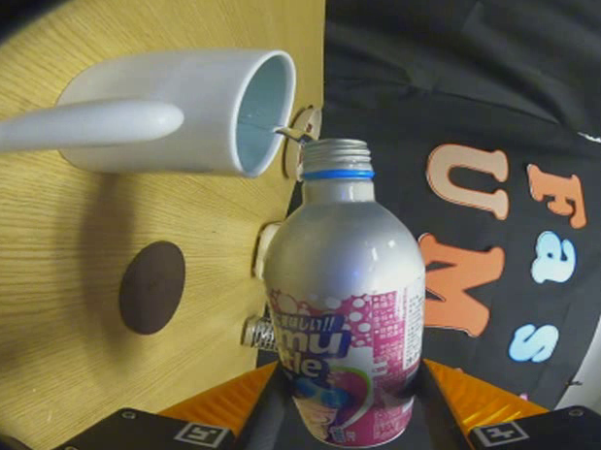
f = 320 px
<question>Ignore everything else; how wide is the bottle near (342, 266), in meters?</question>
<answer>Approx. 0.058 meters</answer>
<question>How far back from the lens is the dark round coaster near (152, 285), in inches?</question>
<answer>Approx. 10.3 inches</answer>
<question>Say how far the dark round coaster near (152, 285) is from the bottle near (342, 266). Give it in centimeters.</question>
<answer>Approx. 24.2 centimeters</answer>
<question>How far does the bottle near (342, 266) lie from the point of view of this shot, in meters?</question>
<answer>Approx. 0.102 meters</answer>
